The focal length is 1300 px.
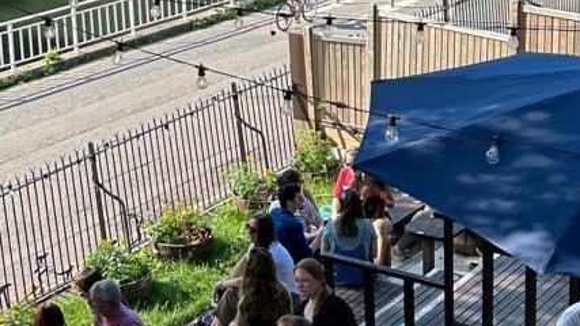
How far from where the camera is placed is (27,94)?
22.8 m

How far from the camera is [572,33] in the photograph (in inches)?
627

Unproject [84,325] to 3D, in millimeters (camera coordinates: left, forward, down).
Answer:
(1923, 12098, 1527)

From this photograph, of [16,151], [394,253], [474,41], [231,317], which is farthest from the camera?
[16,151]

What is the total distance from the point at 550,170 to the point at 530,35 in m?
8.89

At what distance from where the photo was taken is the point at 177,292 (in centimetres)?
1267

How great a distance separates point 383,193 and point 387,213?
0.26m

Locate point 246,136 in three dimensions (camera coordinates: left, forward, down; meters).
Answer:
(0.60, 17.88, -0.36)

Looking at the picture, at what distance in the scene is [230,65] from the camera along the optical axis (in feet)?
77.9

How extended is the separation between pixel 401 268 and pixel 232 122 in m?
7.06

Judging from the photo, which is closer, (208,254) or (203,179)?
(208,254)

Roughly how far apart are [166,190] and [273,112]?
2.90m

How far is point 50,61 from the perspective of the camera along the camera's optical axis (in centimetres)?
2443

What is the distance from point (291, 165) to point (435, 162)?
8.03 metres

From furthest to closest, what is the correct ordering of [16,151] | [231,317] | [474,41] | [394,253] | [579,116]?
1. [16,151]
2. [474,41]
3. [394,253]
4. [231,317]
5. [579,116]

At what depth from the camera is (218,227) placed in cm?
1439

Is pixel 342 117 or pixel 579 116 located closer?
pixel 579 116

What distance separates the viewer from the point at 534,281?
911 centimetres

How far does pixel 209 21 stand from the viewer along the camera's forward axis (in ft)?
90.8

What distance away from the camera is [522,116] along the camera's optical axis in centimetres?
803

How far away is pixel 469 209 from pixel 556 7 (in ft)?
50.7

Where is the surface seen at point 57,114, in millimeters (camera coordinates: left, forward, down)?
(3834, 21327, -804)

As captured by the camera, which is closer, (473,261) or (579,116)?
(579,116)
